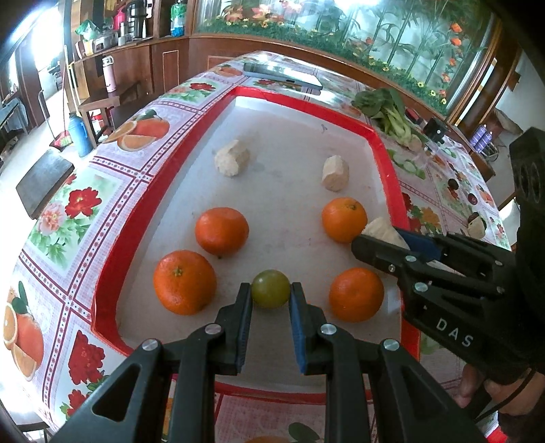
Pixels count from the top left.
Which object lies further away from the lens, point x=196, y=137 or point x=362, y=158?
point x=362, y=158

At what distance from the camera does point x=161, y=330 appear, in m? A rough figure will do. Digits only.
0.11

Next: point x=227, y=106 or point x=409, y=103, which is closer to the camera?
point x=227, y=106

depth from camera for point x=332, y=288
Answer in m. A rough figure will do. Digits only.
0.13

